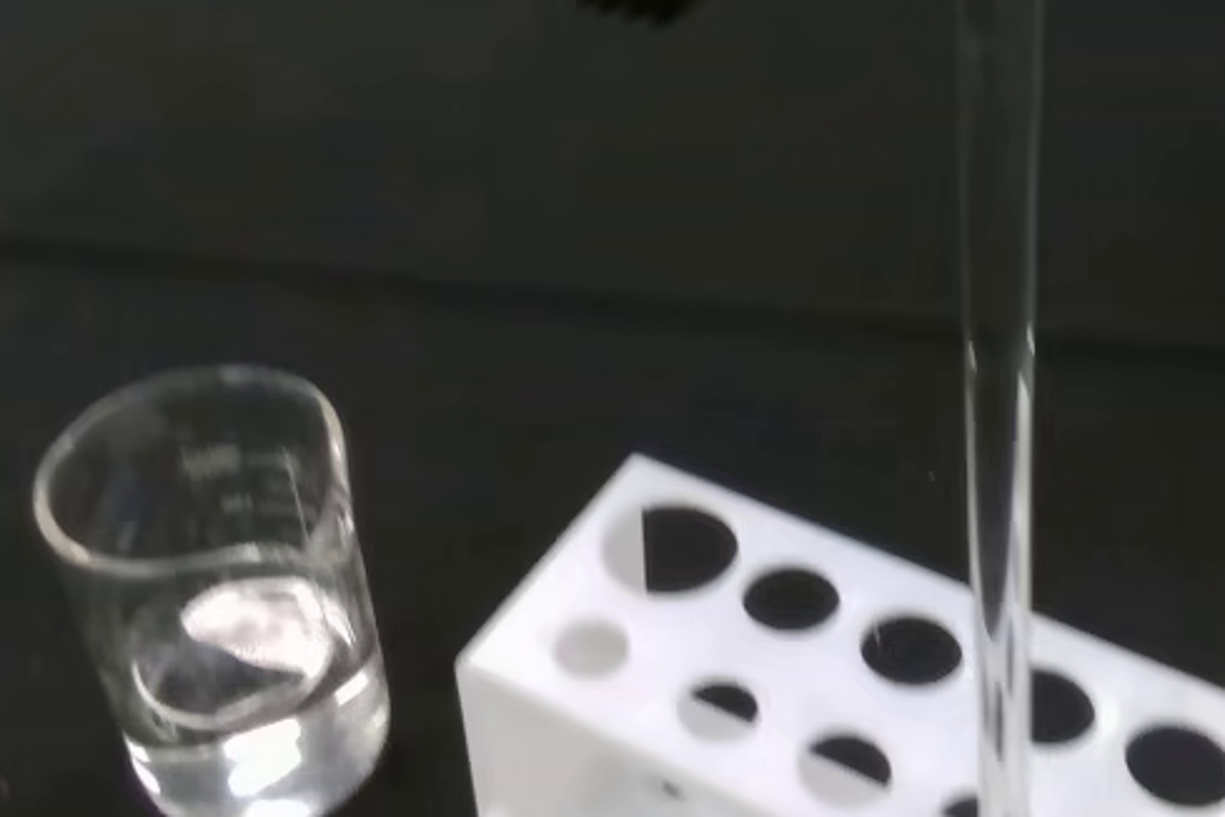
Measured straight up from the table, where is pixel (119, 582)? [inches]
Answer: 4 inches.
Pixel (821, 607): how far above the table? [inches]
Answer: 3 inches.
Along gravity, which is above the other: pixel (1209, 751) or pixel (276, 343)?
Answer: Pixel (1209, 751).
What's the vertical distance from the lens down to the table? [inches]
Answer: 14 inches.
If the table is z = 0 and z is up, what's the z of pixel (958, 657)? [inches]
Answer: 3 inches.
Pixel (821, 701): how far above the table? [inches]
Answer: 4 inches.
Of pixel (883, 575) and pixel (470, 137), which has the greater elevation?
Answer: Pixel (883, 575).
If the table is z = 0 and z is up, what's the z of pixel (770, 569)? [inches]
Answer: 3 inches.
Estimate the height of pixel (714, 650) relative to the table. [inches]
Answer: 4 inches.
